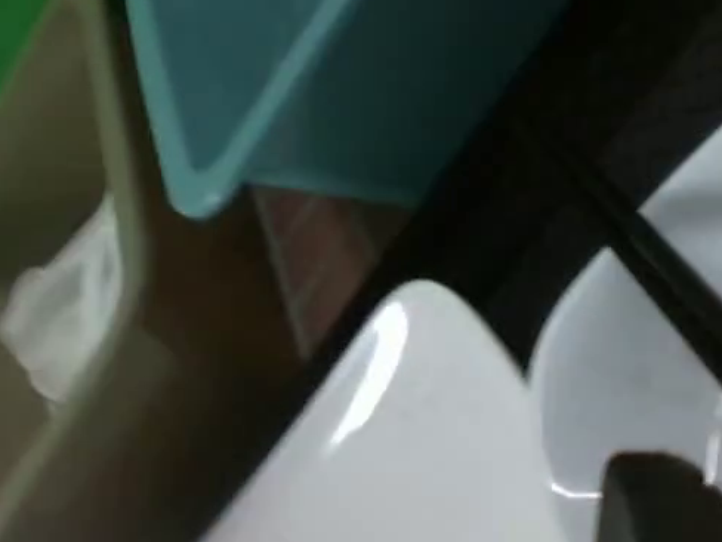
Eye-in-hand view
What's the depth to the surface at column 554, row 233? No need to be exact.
Around 40 cm
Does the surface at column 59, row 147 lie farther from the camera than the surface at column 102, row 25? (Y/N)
Y
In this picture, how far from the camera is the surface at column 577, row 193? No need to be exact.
Around 39 cm
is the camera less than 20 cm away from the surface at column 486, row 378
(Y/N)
N
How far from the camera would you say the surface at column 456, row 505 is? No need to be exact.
Around 39 cm
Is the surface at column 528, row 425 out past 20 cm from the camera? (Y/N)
Y
